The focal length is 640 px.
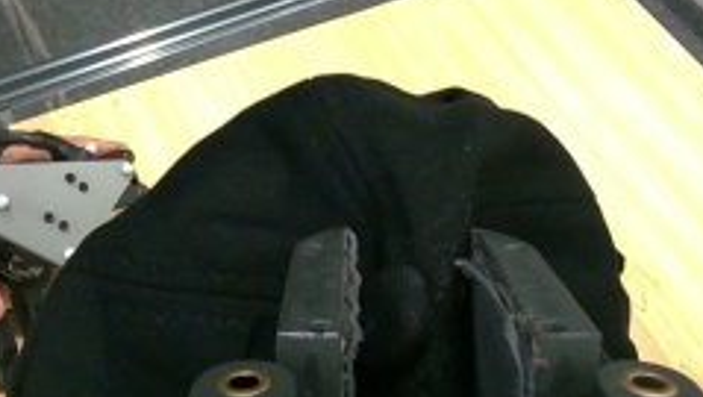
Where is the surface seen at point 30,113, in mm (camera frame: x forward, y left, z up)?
(1239, 615, 162)

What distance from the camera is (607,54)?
52.3cm

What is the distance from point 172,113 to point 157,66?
912 mm

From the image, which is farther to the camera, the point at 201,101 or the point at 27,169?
the point at 201,101

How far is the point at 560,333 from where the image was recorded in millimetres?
75

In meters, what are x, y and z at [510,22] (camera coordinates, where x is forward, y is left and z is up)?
(0.537, -0.131, 0.145)

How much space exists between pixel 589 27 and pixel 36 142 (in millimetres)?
434

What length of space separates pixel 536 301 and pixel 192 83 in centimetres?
43.9

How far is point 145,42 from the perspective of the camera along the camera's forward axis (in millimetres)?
1343

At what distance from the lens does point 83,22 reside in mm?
1380

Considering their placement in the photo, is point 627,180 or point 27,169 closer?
point 27,169

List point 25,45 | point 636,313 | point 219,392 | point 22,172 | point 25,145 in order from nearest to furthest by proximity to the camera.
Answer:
1. point 219,392
2. point 22,172
3. point 25,145
4. point 636,313
5. point 25,45

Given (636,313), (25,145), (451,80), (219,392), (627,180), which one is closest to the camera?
(219,392)

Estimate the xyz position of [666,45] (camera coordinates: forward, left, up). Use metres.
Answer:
(0.532, -0.259, 0.125)

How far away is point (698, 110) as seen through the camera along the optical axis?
19.52 inches

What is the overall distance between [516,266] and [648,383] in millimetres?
28

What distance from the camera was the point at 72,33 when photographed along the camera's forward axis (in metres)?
1.36

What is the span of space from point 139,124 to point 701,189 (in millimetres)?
404

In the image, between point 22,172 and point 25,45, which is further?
point 25,45

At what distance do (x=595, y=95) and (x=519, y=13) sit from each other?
10.0 cm

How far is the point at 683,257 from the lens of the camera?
1.392 feet

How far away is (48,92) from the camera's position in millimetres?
1269

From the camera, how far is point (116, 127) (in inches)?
18.13
